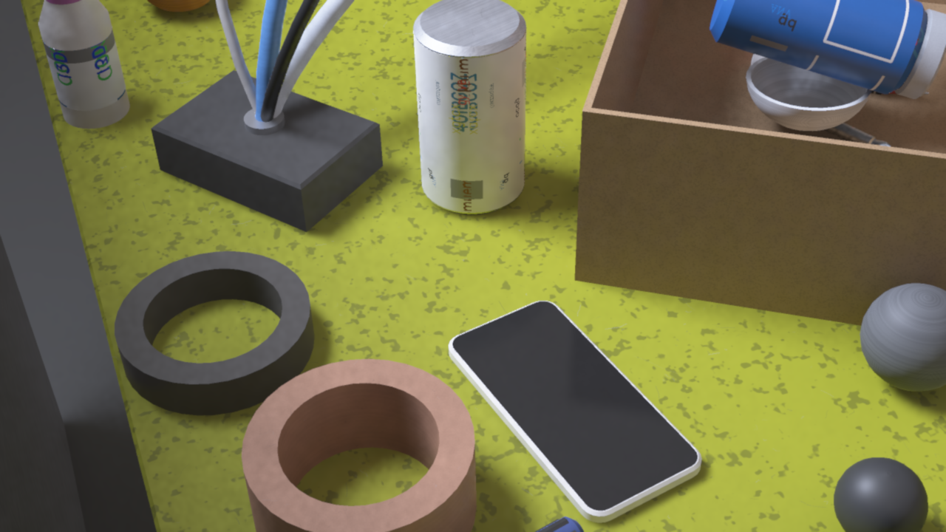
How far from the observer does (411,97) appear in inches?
35.68

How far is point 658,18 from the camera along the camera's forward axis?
38.41 inches

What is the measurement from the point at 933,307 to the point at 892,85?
20.0 centimetres

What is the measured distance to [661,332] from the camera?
28.45 inches

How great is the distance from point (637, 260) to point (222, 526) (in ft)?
0.903

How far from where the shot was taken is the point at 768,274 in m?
0.717

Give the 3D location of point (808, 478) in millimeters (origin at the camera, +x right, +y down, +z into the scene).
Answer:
(168, 106, 642)

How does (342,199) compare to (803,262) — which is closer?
(803,262)

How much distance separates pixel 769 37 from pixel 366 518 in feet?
1.350

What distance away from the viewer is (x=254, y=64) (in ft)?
3.094

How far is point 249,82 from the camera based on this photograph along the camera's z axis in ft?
2.645

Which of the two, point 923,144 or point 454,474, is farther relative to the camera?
point 923,144

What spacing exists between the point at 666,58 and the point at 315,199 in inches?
11.79

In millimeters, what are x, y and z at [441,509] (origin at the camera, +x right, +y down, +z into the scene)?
(-14, 109, 575)

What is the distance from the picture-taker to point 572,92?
0.908 metres

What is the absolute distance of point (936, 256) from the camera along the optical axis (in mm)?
680

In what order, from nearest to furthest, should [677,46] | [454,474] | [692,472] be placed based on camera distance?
[454,474], [692,472], [677,46]
